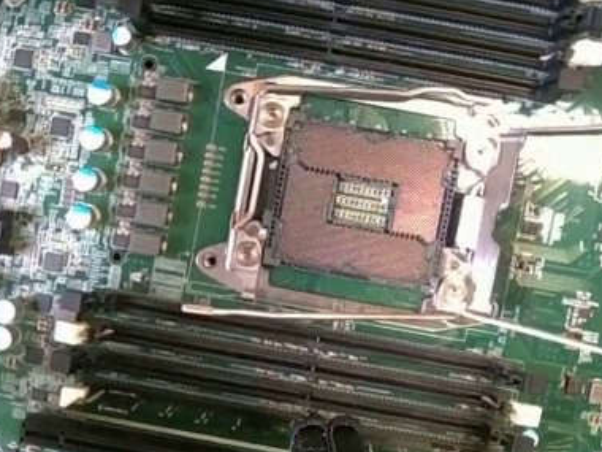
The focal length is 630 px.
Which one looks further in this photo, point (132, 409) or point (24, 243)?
point (24, 243)

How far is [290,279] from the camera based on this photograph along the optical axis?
21.1cm

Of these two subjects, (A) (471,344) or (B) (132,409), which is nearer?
(B) (132,409)

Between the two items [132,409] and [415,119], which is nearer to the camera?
[132,409]

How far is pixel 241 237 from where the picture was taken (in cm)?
20.7

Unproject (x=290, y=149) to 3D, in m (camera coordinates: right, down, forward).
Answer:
(-0.004, -0.025, 0.210)

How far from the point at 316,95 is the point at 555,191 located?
0.285 feet

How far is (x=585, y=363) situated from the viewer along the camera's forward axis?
0.213m

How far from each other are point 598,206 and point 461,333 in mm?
63

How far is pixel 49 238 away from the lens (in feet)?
0.697

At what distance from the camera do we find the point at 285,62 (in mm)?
214

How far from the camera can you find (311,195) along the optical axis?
0.211m

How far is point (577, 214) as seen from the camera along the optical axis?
0.700 ft

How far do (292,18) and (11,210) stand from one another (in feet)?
0.379

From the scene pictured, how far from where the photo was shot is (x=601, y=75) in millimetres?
214

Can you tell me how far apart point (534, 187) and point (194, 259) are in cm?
11.8

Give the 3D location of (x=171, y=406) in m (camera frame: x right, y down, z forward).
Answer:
(-0.042, 0.059, 0.200)

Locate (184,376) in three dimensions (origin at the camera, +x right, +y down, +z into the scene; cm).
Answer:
(-4.0, 5.1, 20.8)

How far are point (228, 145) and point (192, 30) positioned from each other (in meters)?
0.039

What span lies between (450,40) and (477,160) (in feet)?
0.134

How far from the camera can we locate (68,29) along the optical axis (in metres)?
0.214
